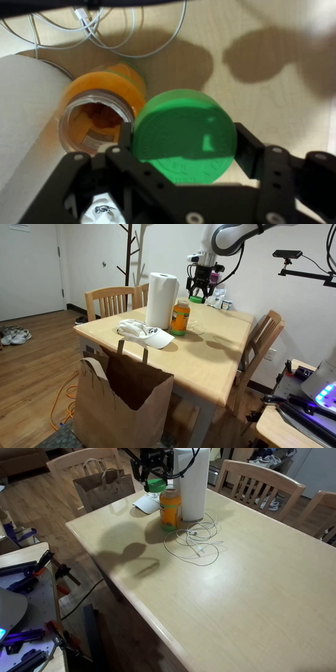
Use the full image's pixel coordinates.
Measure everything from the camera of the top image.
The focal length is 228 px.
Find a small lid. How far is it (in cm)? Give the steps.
Location: (185, 132)
Edge pixels: (143, 108), (230, 165)
Apparent size = √((230 - 143)² + (165 - 108)²) = 104 px
Physical size ≈ 7.0 cm
Distance from the camera = focal length × physical size / apparent size = 228 × 7.0 / 104 = 15.3 cm
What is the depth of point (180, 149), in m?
0.15
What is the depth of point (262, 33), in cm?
33.4
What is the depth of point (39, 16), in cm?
33.2
